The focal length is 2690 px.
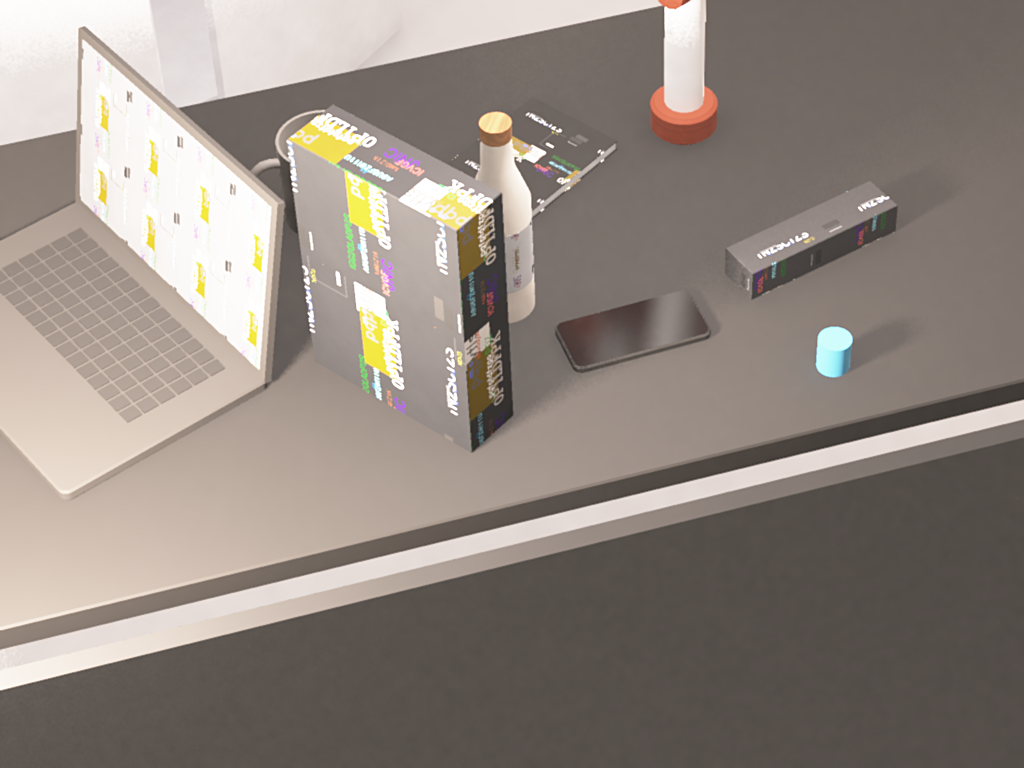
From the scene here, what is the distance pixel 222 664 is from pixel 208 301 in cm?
49.8

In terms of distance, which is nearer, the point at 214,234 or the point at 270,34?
the point at 214,234

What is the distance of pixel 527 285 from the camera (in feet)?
8.563

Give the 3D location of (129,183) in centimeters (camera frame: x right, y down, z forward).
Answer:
(-37.8, -19.8, 265.4)

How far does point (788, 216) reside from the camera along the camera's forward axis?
2.725 meters

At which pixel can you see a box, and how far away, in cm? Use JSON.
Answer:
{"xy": [404, 276], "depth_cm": 240.7}

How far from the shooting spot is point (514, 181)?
99.34 inches

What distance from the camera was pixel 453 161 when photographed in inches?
109.64

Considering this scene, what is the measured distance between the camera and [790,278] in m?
2.654

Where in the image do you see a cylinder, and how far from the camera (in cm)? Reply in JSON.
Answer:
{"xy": [834, 351], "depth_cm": 254.0}

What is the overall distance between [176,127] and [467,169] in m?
0.359

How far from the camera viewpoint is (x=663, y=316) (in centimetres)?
261.8

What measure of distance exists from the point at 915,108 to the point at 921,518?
0.635 metres

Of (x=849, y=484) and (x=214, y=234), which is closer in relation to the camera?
(x=849, y=484)

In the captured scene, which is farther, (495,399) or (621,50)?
(621,50)

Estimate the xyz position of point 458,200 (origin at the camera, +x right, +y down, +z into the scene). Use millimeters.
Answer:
(-47, -160, 2336)

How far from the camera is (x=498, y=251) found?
7.815 feet

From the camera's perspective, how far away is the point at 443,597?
224.2cm

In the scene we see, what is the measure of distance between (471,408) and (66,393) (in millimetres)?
401
